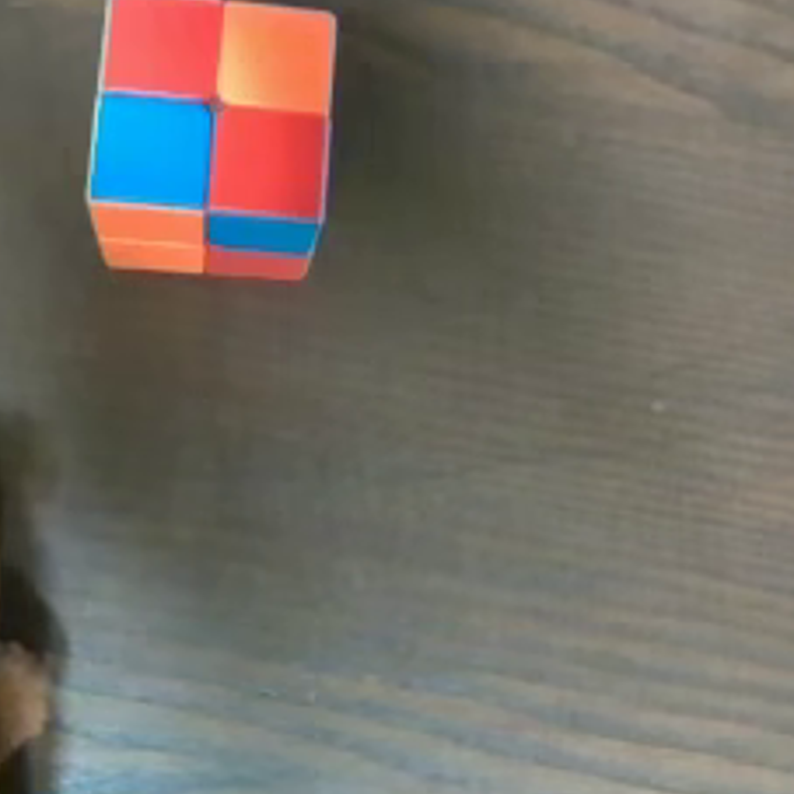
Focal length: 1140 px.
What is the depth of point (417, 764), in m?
0.269
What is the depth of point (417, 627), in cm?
27.5
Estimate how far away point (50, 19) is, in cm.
29.4
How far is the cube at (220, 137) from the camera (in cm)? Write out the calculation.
True size ≈ 4.8 cm
Opposite edges: (97, 125), (326, 148)
Size in the image = √((326 - 97)² + (148 - 125)²) = 230 px
Depth = focal length × true size / size in the image = 1140 × 4.8 / 230 = 23.8 cm
